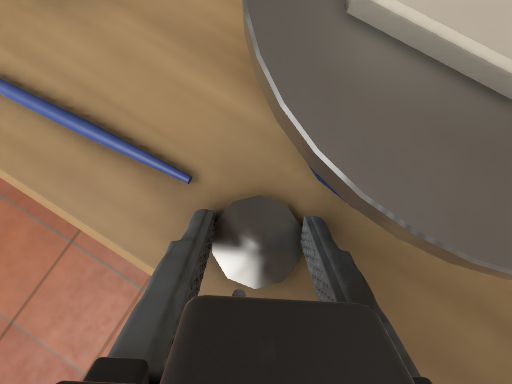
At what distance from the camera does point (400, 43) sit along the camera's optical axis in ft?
0.33

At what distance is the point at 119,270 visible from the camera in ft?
3.31

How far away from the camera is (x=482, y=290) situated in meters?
0.17

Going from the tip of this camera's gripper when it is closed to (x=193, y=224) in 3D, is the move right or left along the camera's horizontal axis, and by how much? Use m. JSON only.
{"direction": "left", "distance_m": 0.032}

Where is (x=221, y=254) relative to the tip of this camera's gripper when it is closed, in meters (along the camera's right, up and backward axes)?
(-0.020, -0.015, 0.005)

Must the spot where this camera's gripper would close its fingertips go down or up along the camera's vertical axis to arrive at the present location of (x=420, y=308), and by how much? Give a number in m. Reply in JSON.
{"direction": "down", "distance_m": 0.046}

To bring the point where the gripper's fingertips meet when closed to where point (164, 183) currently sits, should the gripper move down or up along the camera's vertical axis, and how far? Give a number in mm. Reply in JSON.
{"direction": "up", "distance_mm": 24}

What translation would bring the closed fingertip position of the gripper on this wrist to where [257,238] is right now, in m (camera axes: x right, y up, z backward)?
(-0.001, -0.005, 0.009)

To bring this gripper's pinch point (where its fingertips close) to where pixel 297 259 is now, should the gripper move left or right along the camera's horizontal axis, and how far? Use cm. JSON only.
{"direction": "right", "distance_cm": 2.1}

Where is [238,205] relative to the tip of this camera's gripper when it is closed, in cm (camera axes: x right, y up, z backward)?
(-1.1, 1.2, -0.1)

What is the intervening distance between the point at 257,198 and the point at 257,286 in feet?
0.16

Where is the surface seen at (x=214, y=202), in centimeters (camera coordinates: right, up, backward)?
(-2.5, -0.6, -17.6)

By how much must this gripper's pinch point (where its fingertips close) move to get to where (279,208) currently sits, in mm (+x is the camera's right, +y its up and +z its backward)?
(12, 10, -1)

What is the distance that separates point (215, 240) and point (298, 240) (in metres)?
0.05

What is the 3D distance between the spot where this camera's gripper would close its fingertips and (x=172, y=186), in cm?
5.7

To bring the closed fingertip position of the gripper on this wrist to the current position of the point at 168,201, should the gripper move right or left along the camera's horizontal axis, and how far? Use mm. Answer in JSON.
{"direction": "left", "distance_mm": 53}

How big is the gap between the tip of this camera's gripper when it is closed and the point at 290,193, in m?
0.03

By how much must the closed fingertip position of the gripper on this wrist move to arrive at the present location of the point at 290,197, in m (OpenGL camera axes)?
(0.019, 0.016, -0.011)

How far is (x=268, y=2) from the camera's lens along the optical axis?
103 millimetres

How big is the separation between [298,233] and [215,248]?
4.7 centimetres
